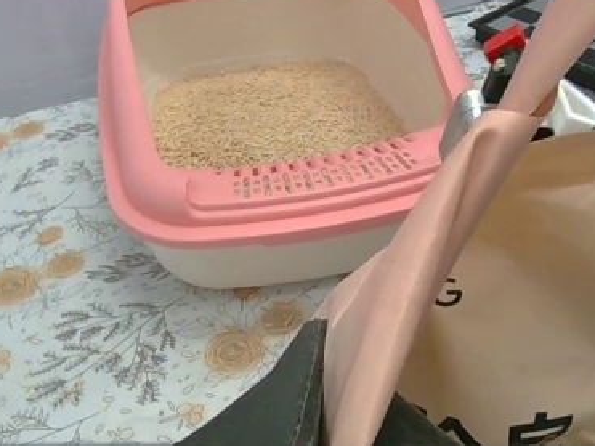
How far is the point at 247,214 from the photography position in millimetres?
387

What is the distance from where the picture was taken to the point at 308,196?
0.391m

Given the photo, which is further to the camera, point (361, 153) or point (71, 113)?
point (71, 113)

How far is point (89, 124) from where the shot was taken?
0.631m

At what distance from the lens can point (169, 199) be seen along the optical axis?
15.32 inches

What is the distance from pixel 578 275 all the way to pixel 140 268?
392mm

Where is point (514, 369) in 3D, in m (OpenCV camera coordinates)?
(0.053, 0.036, 0.147)

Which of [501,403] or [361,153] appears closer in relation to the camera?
[501,403]

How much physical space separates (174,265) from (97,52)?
13.48 inches

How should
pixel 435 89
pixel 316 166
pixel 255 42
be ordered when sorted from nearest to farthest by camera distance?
pixel 316 166
pixel 435 89
pixel 255 42

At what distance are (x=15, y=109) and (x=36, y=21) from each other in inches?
3.61

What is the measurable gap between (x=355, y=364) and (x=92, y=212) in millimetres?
481

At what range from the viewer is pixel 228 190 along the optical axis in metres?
0.399

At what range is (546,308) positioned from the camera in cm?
14.1

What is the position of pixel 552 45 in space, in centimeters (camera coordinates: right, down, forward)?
(4.0, -2.8, 9.7)

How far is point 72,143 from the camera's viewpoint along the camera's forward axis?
60.9 cm

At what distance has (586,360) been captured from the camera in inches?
5.70

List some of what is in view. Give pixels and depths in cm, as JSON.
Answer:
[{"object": "pink rectangular plastic litter box", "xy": [302, 183], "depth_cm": 40.1}, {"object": "orange-tan printed plastic bag", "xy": [542, 308], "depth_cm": 14.2}, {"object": "pale beige sand-like litter", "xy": [270, 116], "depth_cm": 59.2}]
